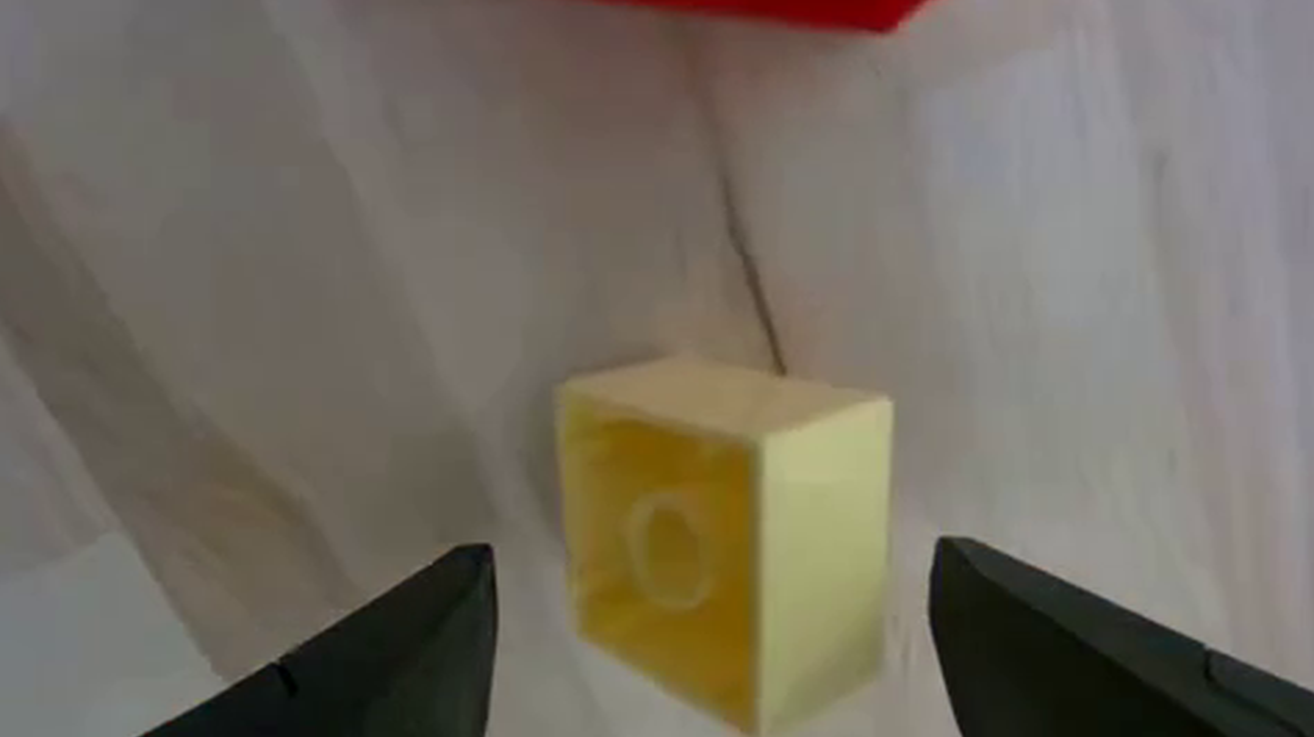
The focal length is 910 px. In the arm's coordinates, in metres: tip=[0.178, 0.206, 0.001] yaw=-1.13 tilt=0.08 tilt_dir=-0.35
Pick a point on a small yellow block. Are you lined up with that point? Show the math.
Small yellow block: at (722, 533)
Spot straight below the gripper: (738, 595)
Gap right in the picture ≈ -0.005 m
Gap up in the picture ≈ 0.017 m
Picture right, in the arm's axes = (cos(yaw), sin(yaw)) = (cos(-1.13), sin(-1.13)) = (0.427, -0.904)
Picture up, in the arm's axes = (-sin(yaw), cos(yaw)) = (0.904, 0.427)
Move = gap right × picture right + gap up × picture up = -0.005 × (0.427, -0.904) + 0.017 × (0.904, 0.427) = (0.013, 0.012) m
Target = tip + move = (0.178, 0.206) + (0.013, 0.012) = (0.191, 0.218) m
Length of the move = √(0.013² + 0.012²) = 0.018 m
Lined up (within 0.02 m)? 0.018 < 0.02, so yes
